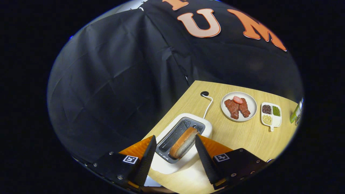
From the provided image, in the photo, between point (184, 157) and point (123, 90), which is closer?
point (184, 157)

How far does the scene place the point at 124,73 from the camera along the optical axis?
1.982ft

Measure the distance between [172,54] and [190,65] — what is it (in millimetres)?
215

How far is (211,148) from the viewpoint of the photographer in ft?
0.283

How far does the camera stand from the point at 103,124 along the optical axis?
1.692 feet

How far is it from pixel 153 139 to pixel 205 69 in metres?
0.802

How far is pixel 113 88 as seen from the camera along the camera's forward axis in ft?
1.836

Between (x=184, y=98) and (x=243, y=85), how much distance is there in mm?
494

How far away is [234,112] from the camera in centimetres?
34.2

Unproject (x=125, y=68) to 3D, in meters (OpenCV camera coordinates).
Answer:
(-0.408, -0.294, 0.596)

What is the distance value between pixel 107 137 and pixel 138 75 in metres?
0.695

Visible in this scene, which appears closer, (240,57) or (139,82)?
(240,57)

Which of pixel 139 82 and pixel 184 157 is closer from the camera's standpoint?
pixel 184 157

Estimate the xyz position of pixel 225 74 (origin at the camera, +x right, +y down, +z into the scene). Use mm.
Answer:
(413, -242, 613)

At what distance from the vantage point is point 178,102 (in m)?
0.592

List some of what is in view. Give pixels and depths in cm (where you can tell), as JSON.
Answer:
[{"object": "pink slice", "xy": [238, 99], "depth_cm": 37.4}, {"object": "wooden table", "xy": [242, 134], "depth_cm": 26.5}, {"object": "white toaster", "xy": [187, 125], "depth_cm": 24.6}, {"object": "small divided dish", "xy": [277, 121]}, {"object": "white cord", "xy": [208, 106]}, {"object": "round white plate", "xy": [250, 103], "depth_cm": 34.4}]

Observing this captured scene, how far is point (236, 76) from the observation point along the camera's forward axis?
21.35 inches

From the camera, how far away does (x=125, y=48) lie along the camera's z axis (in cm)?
53.4
